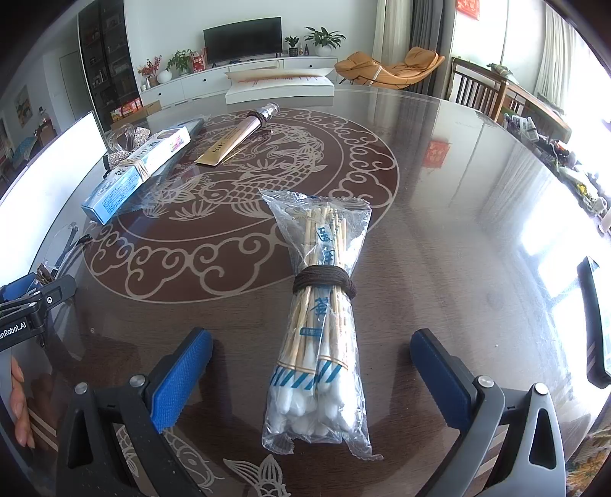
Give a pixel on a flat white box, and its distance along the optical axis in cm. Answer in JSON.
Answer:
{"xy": [278, 86], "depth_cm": 34.3}

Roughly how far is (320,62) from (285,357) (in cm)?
291.2

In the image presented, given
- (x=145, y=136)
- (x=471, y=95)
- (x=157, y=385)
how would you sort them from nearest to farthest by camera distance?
(x=157, y=385) < (x=145, y=136) < (x=471, y=95)

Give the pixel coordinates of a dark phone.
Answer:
(595,317)

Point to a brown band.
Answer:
(324, 281)

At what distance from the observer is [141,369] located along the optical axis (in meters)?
0.101

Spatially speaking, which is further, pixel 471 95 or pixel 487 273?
pixel 471 95

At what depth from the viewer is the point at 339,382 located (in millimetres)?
72

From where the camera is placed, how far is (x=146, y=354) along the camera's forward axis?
0.107 meters

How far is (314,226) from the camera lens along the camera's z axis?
122 mm

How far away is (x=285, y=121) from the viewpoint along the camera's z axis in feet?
0.921

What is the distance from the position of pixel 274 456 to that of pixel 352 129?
327mm

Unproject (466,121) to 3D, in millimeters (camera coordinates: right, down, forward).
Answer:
(343, -307, 357)

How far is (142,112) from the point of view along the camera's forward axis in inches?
69.52

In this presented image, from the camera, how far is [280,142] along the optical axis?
23.9 centimetres

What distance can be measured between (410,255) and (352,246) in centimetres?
5.2

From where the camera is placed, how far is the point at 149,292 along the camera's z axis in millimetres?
131

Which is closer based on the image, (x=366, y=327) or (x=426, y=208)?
(x=366, y=327)

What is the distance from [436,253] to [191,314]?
16.4 cm

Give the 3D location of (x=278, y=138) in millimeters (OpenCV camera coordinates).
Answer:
(-35, -144, 245)
